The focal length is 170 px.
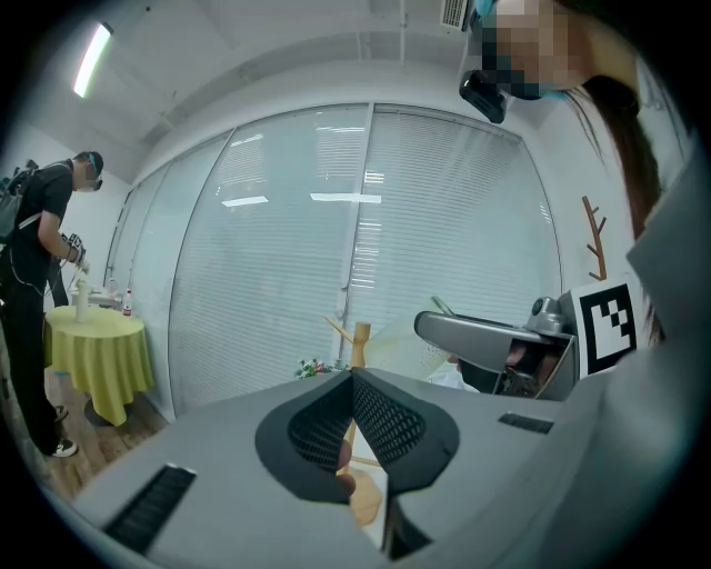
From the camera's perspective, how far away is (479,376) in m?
0.140

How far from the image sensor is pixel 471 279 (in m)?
0.597

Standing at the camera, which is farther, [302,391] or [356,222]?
[356,222]

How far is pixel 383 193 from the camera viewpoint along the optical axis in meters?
0.678

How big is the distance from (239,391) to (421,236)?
1.085m

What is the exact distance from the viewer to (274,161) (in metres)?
0.764

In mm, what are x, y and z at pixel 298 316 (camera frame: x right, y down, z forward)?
(-229, 129, 641)

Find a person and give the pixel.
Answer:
(39, 250)

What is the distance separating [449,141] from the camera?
692mm

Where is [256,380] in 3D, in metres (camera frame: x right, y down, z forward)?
(-0.445, 0.432, 0.622)

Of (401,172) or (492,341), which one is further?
(401,172)

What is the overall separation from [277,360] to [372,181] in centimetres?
88.6

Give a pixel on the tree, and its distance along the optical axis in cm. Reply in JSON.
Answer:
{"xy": [358, 341], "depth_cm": 21.5}

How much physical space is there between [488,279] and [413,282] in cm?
32.8

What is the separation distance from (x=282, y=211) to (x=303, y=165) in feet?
0.942

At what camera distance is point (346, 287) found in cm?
61.4

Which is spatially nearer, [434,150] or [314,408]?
[314,408]

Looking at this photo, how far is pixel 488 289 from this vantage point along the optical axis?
0.584 metres

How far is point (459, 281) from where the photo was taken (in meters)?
0.602
